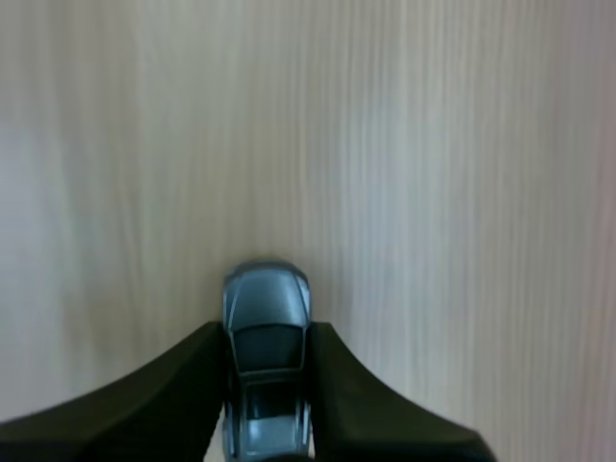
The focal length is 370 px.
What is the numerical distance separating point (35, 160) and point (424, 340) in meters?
0.13

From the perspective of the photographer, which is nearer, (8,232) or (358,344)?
(8,232)

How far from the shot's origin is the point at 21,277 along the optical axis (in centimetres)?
9.9

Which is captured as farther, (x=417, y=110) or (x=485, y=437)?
(x=485, y=437)

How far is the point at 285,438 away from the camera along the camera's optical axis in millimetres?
107

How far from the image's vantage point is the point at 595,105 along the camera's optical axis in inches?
5.06

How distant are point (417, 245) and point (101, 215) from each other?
0.10m

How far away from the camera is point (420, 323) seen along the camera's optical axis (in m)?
0.13

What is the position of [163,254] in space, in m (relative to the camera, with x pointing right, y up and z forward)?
(-0.042, -0.006, 0.106)

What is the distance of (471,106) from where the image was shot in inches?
4.69

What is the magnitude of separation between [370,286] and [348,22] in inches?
3.15

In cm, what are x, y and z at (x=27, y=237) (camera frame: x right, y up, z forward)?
(-7.5, -0.1, 9.8)

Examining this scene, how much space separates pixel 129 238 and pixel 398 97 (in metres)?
0.09

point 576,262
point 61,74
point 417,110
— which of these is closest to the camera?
point 61,74

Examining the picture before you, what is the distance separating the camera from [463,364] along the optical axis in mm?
134

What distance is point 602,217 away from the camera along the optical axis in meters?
0.14

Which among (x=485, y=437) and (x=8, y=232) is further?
(x=485, y=437)

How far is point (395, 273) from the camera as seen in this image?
0.12 meters

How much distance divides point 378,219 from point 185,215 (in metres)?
0.06

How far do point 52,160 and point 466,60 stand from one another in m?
0.12

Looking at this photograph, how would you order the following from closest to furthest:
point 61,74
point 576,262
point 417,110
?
point 61,74 → point 417,110 → point 576,262

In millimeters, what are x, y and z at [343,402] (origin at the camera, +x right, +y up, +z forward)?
(6, -29, 65)

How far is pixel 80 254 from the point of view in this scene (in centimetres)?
10.2
